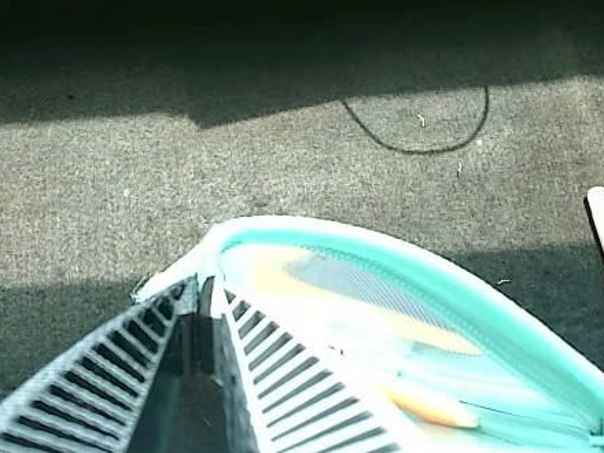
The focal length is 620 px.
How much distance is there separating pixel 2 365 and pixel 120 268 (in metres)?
0.065

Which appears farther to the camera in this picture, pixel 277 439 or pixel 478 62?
pixel 478 62

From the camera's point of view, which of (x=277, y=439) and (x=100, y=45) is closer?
(x=277, y=439)

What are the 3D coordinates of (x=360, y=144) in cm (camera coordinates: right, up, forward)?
(2.8, 4.0, 30.7)

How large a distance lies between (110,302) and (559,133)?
9.18 inches

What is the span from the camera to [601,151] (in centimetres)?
32.6

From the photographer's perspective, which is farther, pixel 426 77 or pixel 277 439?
pixel 426 77

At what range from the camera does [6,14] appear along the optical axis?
0.947 ft

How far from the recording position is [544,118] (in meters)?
0.324

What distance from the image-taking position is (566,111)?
0.327m

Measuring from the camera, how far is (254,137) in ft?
0.981

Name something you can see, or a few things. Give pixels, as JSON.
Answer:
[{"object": "orange pencil", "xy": [430, 402]}, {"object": "thin dark cable", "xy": [424, 151]}, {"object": "mint-green pouch", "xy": [438, 345]}]

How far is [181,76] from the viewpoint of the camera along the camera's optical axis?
29.9 cm

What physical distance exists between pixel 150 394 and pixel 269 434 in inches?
0.87

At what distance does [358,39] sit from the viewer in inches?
12.56

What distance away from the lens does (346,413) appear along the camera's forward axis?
0.096 m

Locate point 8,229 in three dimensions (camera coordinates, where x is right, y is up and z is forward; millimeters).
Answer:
(-133, -2, 274)

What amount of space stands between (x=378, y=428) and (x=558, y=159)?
26.2 centimetres
